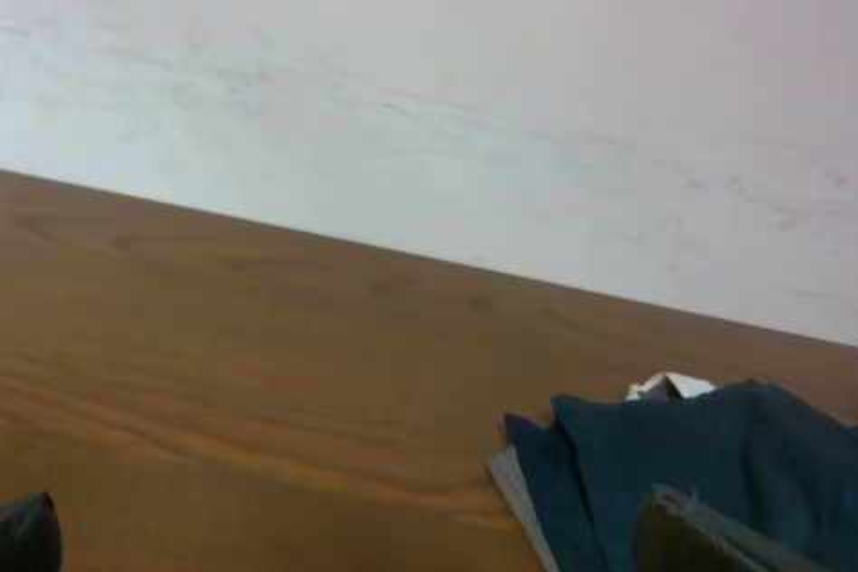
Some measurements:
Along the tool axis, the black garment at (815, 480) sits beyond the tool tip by 7 inches.
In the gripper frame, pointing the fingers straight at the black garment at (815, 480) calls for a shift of 10 inches right and 5 inches down.
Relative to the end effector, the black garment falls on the right.
